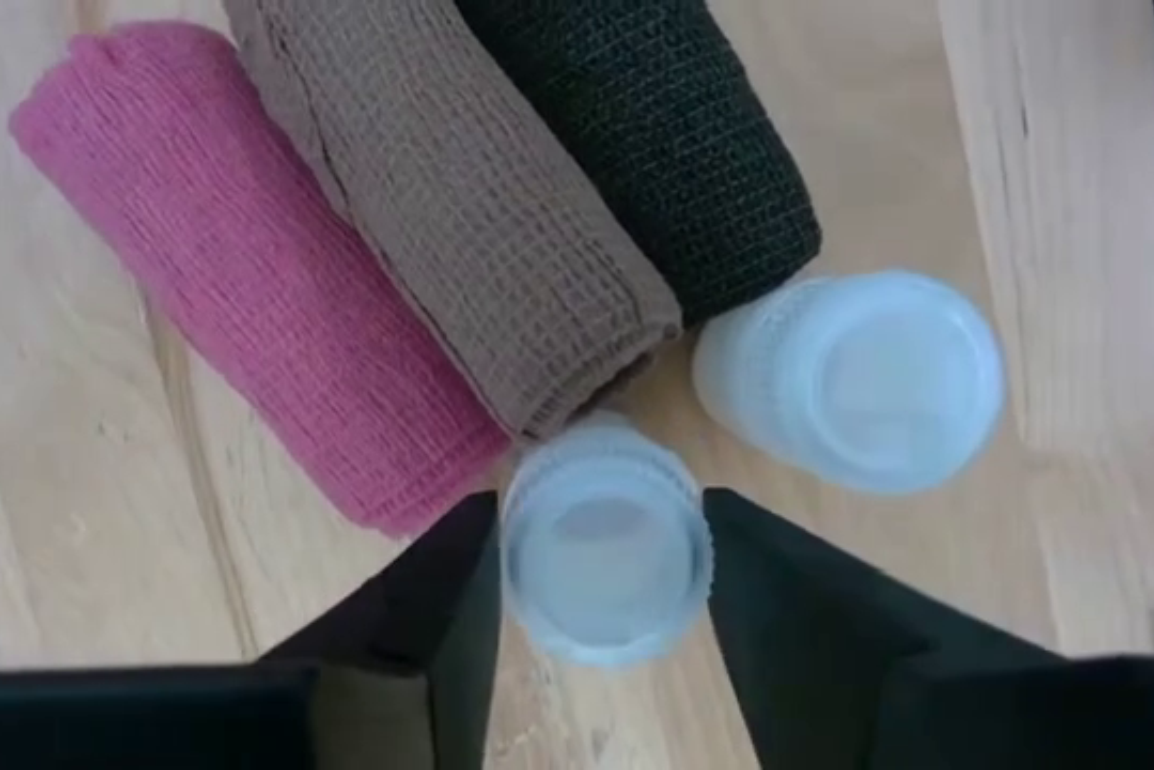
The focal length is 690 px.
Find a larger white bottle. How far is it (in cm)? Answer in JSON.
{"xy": [853, 383], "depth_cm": 9.5}
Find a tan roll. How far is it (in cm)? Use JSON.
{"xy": [437, 204], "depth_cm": 10.6}
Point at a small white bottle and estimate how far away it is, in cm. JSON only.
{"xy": [601, 561], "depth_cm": 9.5}
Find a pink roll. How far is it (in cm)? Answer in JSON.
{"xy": [255, 279], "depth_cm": 12.0}
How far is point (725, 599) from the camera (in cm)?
9.3
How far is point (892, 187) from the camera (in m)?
0.15
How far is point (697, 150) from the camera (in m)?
0.12
